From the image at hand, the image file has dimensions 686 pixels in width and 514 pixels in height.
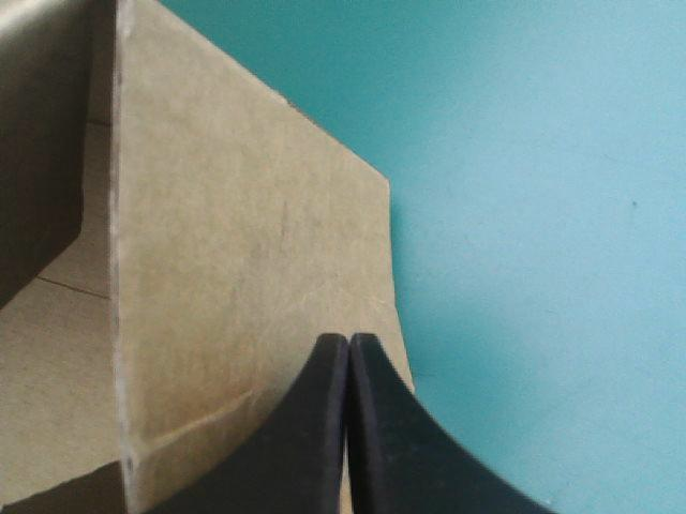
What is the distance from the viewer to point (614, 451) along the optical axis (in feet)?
0.807

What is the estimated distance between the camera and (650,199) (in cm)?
25.9

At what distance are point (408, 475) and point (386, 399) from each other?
0.85 inches

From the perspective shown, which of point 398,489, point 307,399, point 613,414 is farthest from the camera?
point 613,414

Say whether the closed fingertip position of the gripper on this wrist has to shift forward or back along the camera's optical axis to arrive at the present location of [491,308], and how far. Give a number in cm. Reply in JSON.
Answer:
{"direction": "forward", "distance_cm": 14.4}

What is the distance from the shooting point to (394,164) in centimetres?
28.8

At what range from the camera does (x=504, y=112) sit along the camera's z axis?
280 millimetres

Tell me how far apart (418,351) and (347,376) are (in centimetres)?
17.9

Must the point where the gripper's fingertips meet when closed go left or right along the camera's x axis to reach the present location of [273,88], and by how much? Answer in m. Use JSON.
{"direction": "left", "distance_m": 0.041}

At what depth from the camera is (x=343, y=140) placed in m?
0.296

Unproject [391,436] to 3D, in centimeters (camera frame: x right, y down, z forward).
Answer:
(0.7, 3.0, 7.8)

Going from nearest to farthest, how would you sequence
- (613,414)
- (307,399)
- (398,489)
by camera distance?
(398,489), (307,399), (613,414)

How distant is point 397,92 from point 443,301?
11.7cm

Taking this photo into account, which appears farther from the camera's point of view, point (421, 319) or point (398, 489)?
point (421, 319)

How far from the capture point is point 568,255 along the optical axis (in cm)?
26.3

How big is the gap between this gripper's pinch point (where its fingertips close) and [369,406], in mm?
36

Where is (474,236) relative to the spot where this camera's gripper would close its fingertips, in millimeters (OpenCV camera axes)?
(67, -30, 151)

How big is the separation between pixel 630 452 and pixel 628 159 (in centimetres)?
13.9

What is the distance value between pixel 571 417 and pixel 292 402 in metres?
0.210

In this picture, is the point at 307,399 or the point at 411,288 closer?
the point at 307,399

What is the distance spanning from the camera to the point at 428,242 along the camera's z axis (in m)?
0.278

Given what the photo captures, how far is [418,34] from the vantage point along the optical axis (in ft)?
0.972

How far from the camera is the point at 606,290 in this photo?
257 millimetres

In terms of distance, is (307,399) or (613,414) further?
(613,414)

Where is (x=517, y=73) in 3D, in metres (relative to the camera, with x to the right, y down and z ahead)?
(0.092, -0.084, 0.281)

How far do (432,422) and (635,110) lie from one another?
0.797 ft

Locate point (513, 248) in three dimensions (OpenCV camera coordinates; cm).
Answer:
(8.7, 0.9, 26.8)
